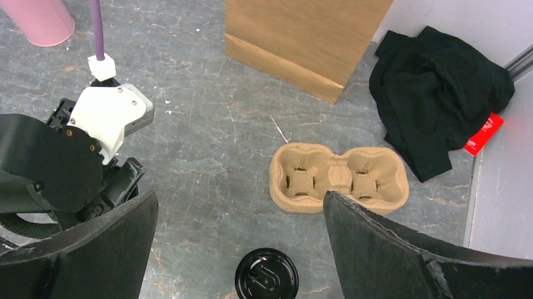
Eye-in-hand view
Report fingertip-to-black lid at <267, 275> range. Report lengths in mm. 311 mm
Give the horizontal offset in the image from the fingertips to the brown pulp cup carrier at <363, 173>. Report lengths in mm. 211 mm right
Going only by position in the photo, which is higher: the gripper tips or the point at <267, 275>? The gripper tips
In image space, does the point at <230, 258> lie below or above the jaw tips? Below
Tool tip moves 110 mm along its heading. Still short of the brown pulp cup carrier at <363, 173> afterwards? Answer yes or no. Yes
